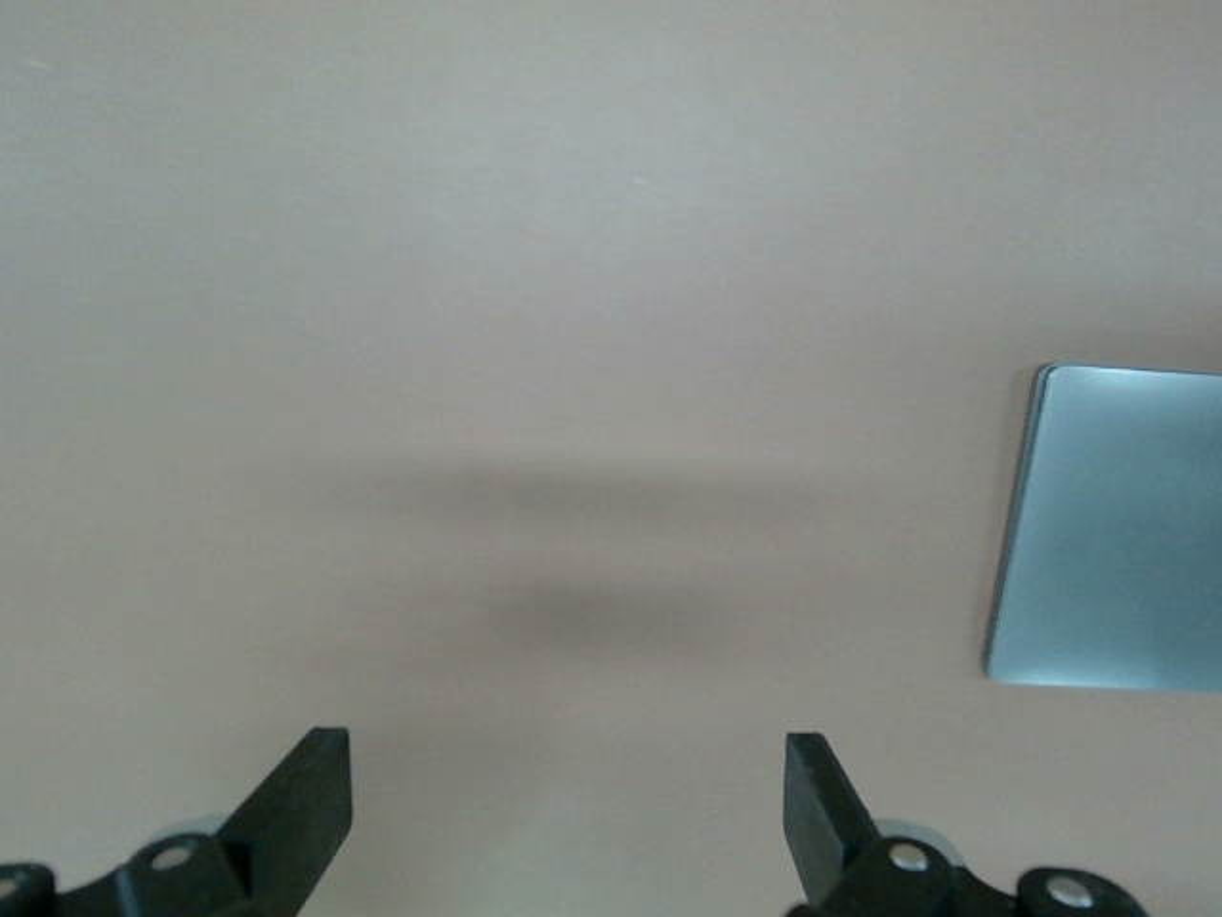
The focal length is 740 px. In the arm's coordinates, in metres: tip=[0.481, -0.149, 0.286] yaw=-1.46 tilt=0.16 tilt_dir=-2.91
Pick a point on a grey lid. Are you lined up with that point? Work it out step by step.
Grey lid: at (1117, 526)
Spot straight below the gripper: (589, 452)
Error right in the picture ≈ 0.333 m
Error up in the picture ≈ -0.056 m
Picture right, in the arm's axes = (cos(yaw), sin(yaw)) = (cos(-1.46), sin(-1.46)) = (0.111, -0.994)
Picture up, in the arm's axes = (-sin(yaw), cos(yaw)) = (0.994, 0.111)
Move = error right * picture right + error up * picture up = 0.333 * (0.111, -0.994) + (-0.056) * (0.994, 0.111) = (-0.019, -0.337) m
Target = tip + move = (0.481, -0.149) + (-0.019, -0.337) = (0.462, -0.486) m
Length of the move = sqrt((-0.019)^2 + (-0.337)^2) = 0.338 m
Lined up (within 0.02 m)? 0.338 >= 0.02, so no
